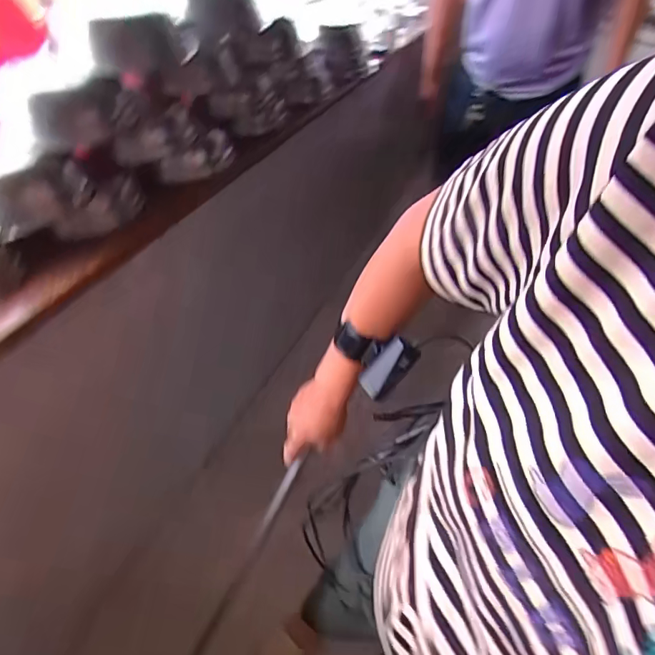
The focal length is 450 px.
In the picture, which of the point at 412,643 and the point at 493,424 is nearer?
the point at 493,424

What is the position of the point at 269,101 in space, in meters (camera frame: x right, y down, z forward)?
(-0.118, -0.466, 0.935)

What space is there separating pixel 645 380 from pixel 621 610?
97 mm

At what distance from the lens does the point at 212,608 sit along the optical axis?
99.1cm

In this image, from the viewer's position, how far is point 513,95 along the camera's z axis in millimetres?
1487

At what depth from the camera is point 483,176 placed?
0.932 feet

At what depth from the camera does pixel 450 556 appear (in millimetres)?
296

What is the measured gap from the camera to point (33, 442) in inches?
35.33

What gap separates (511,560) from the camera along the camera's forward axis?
230 millimetres

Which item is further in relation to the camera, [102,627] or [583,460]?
[102,627]

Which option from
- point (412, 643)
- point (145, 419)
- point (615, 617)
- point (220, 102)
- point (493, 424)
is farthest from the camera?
point (145, 419)

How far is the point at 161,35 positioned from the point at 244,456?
0.81m

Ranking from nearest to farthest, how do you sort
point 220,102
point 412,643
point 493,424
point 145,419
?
point 493,424
point 412,643
point 220,102
point 145,419

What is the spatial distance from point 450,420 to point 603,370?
0.11 m

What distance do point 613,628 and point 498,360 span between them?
127mm

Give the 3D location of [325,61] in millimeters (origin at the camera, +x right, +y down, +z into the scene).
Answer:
(-4, -658, 1123)

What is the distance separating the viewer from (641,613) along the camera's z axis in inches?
7.18

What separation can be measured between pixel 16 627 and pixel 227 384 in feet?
1.94

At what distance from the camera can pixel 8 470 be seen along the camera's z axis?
0.88 m

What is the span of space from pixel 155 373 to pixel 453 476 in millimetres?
783

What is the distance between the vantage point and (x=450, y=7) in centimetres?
138.1

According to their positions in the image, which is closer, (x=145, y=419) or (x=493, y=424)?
(x=493, y=424)

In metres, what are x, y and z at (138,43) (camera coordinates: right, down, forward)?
(-0.273, -0.409, 0.656)
